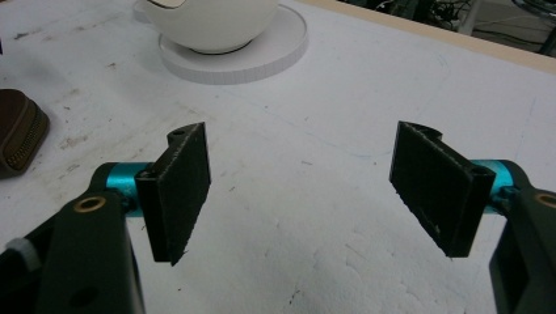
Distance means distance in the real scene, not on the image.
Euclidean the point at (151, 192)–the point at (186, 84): 23.0cm
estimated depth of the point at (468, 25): 145.7cm
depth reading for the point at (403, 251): 16.4cm
